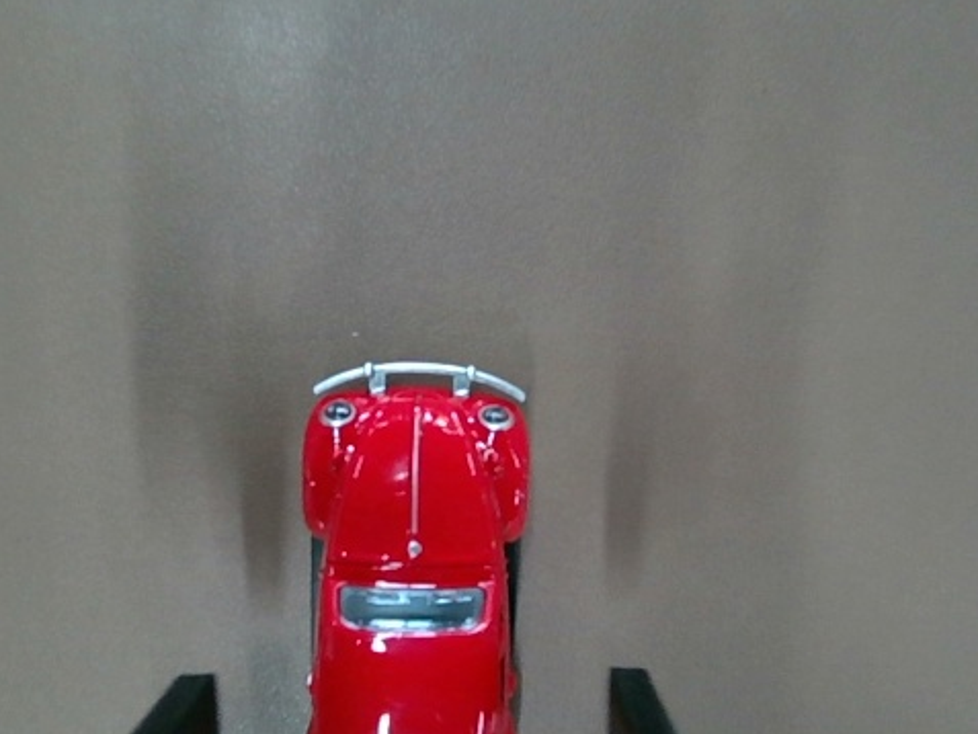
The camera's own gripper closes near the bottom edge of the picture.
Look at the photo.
Query: the depth at the toy at <415, 593> (metres)?
Result: Roughly 0.144 m.
